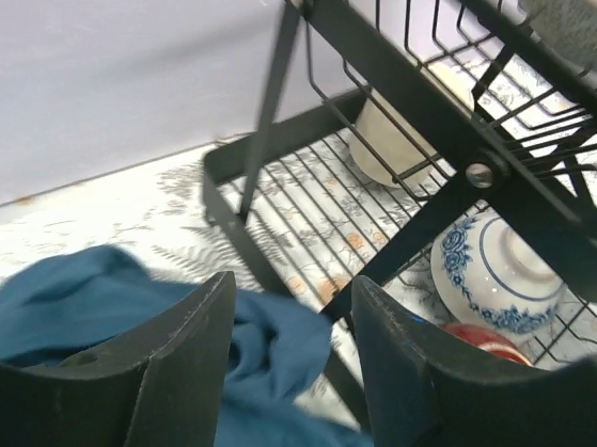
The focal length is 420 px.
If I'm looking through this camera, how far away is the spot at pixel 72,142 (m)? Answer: Looks like 0.343 m.
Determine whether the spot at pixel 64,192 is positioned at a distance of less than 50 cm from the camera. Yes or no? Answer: yes
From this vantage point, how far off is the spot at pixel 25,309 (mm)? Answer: It's about 236 mm away.
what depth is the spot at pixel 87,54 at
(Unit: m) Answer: Roughly 0.292 m.
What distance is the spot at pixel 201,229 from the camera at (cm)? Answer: Approximately 36.7 cm.
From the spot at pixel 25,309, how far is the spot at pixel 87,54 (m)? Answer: My estimate is 0.177 m.
